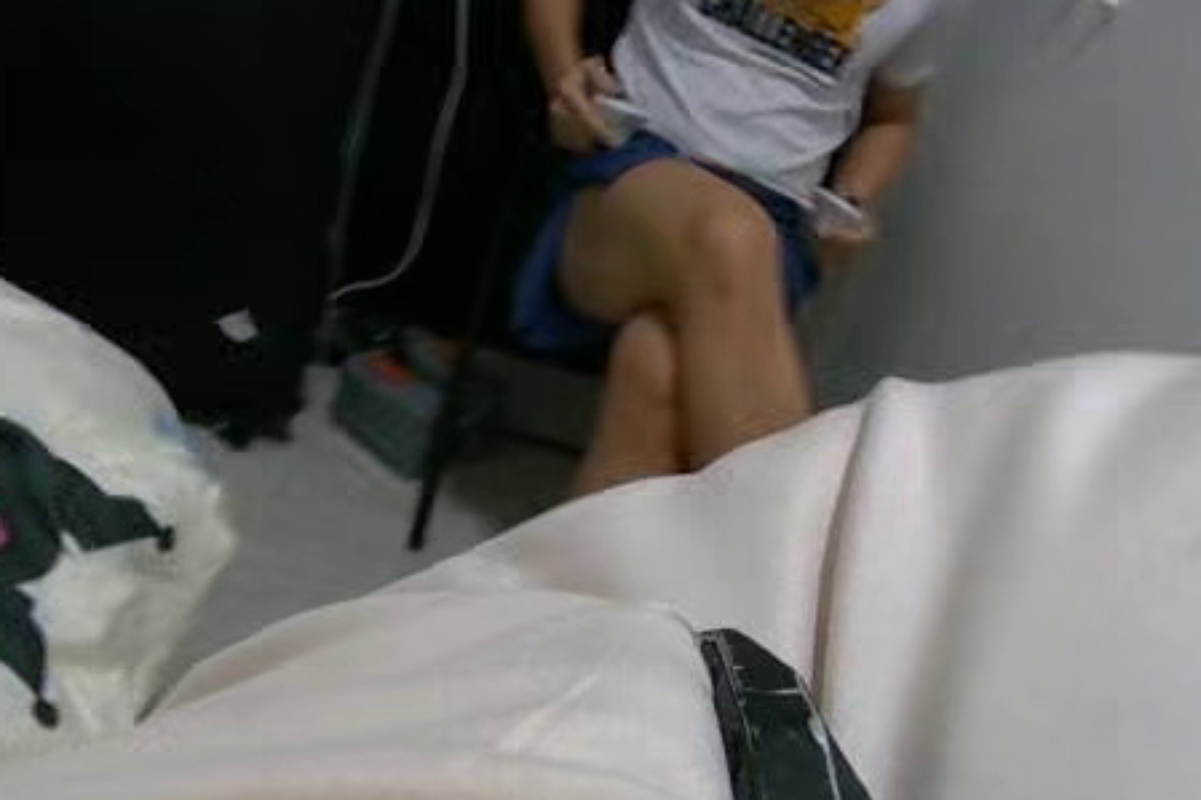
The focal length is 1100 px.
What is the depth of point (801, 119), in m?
1.246
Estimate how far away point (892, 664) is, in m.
0.114
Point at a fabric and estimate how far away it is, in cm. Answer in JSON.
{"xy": [750, 62], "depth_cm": 121.1}
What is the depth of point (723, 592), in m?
0.131
